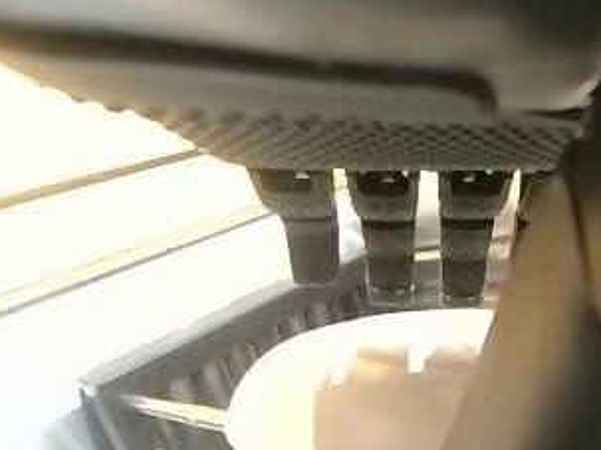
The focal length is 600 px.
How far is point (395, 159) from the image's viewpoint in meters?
0.084

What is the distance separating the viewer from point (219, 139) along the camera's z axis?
0.270 ft

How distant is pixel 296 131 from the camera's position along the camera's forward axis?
78mm

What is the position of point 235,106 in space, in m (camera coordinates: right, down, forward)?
(-0.006, -0.012, 0.070)

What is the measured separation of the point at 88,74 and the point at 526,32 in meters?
0.040

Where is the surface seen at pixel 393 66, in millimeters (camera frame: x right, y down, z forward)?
(8, -14, 56)

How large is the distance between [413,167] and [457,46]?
0.034 metres

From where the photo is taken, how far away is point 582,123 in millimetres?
61

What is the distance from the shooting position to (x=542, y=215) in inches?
2.37

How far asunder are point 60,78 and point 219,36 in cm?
1.8

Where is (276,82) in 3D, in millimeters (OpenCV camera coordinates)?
(-2, -13, 62)

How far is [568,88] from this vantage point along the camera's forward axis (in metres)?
0.056

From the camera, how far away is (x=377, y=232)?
0.154 metres

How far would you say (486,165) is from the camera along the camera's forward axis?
0.082 metres

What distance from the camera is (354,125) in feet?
0.241
